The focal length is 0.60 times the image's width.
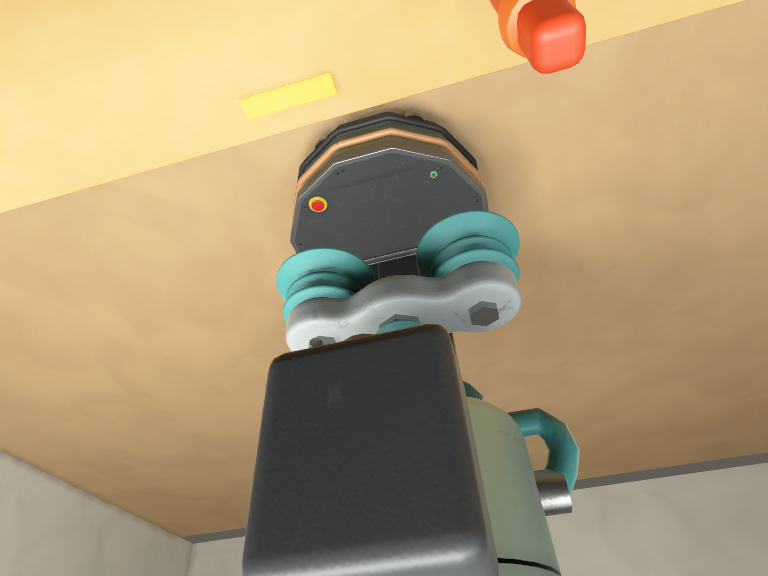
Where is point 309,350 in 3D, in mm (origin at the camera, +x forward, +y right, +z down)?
(80, -13, 11)

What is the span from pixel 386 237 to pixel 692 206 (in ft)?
3.619

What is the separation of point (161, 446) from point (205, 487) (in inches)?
25.34

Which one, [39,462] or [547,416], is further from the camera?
[39,462]

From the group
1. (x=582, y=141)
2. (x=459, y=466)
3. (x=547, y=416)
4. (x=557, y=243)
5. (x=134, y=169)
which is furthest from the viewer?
(x=557, y=243)

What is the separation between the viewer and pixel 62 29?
430 millimetres

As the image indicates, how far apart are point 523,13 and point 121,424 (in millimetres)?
2850

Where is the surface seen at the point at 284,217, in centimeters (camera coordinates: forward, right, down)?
(156.8, -33.1, -23.5)

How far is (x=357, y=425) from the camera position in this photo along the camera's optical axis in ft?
0.222

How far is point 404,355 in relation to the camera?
0.073 m

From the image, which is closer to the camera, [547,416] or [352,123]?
[547,416]

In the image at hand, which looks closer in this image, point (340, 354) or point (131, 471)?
point (340, 354)

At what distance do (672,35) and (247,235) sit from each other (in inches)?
53.45

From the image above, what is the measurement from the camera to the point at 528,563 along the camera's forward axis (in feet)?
0.254

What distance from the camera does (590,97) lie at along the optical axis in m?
1.316

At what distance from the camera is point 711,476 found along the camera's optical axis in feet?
11.104

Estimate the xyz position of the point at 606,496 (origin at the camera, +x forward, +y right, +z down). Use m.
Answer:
(3.477, 1.643, 1.539)

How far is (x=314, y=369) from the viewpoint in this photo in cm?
7.6

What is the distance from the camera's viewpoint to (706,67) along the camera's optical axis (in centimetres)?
127.0

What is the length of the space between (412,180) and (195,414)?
191.7cm

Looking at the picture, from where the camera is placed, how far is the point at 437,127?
4.109ft

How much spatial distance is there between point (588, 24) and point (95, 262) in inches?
68.30

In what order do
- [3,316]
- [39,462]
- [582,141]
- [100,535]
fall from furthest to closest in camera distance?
[100,535] → [39,462] → [3,316] → [582,141]
